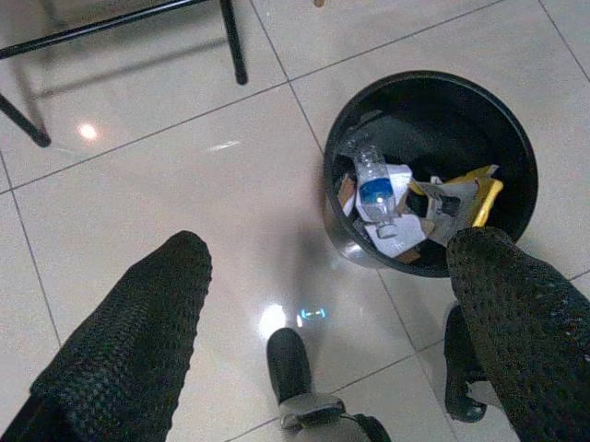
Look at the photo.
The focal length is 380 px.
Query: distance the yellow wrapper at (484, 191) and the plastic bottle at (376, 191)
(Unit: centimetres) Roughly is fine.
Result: I'd say 16 cm.
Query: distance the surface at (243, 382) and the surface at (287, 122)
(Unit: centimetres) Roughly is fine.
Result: I'd say 47 cm.
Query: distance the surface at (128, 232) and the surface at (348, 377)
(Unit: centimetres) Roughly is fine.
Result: I'd say 46 cm.
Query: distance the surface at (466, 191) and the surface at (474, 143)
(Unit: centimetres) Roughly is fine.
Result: I'd say 7 cm.
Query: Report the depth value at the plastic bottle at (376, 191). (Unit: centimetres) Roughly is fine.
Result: I'd estimate 58 cm.
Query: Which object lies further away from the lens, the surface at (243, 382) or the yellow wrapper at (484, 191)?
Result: The surface at (243, 382).
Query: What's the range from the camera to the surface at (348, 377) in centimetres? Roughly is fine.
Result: That's 63 cm.
